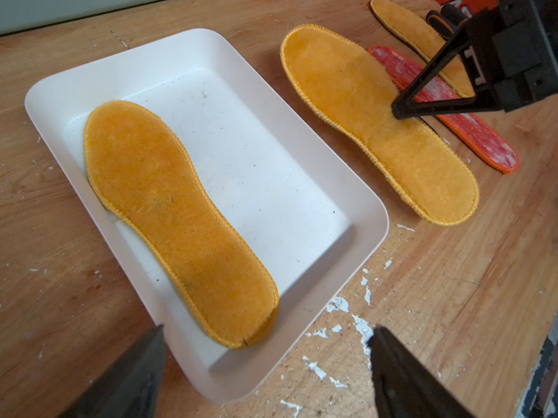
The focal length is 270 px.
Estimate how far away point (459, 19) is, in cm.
45.1
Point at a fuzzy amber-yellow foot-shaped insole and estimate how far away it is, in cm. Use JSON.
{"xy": [145, 182], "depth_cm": 22.4}
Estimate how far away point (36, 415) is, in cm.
15.7
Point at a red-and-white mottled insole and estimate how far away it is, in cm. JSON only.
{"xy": [471, 130], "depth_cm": 34.5}
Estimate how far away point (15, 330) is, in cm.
17.3
